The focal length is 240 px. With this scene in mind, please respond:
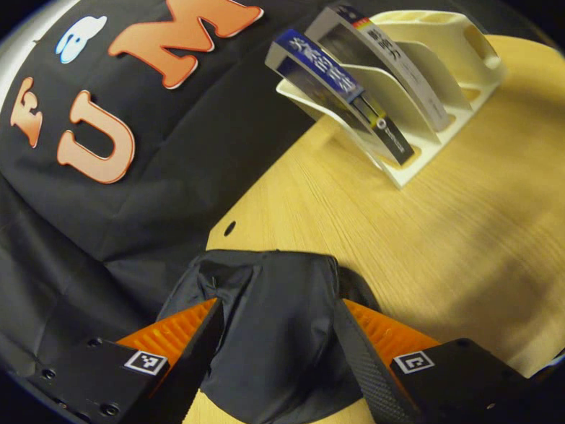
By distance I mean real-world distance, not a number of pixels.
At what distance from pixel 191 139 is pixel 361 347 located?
0.71 meters

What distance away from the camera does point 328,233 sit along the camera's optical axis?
1.125 feet

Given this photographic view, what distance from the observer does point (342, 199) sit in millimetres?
365

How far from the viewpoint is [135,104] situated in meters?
0.51

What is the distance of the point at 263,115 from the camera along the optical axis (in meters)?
0.64

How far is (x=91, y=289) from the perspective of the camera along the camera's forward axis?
2.048 ft

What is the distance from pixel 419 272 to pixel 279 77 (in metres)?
0.65

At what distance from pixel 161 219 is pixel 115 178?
25.3 cm

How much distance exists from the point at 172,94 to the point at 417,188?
0.65 meters

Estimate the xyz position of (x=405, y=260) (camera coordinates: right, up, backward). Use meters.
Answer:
(0.132, -0.058, -0.217)

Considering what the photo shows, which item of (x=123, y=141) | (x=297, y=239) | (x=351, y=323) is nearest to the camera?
(x=351, y=323)

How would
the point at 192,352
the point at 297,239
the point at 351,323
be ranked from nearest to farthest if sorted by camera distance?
the point at 192,352, the point at 351,323, the point at 297,239

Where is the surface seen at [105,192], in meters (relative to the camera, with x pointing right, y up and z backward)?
(-0.656, 0.083, -0.672)

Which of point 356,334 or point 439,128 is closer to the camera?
point 356,334

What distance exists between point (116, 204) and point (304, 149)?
2.338ft

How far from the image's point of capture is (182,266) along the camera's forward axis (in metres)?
0.94

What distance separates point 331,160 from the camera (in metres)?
0.47

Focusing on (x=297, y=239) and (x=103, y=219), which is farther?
(x=103, y=219)

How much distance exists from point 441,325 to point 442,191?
0.17m

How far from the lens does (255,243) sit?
20.15 inches

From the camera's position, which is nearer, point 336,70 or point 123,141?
point 336,70

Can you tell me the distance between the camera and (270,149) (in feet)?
2.37

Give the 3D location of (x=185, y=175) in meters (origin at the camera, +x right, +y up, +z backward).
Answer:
(-0.324, 0.137, -0.713)
